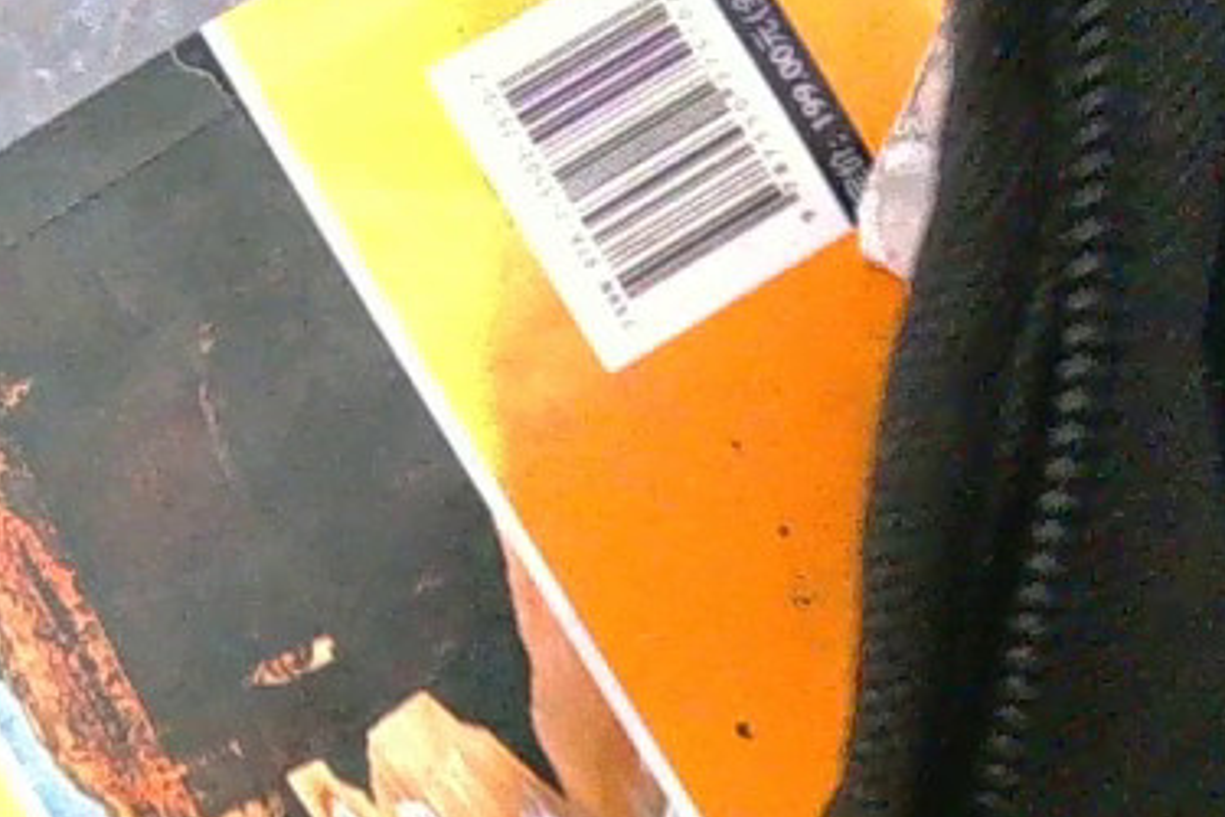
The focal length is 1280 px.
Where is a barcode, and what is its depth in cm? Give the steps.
Position in the image: (622, 112)
Endpoints: (562, 193), (728, 95)
Size in the image = √((728 − 562)² + (193 − 95)²) = 193 px
True size ≈ 1.9 cm
Distance = focal length × true size ÷ size in the image = 1280 × 1.9 ÷ 193 = 12.6 cm
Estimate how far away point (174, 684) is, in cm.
11.9
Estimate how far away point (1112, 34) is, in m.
0.075
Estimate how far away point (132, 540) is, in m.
0.120
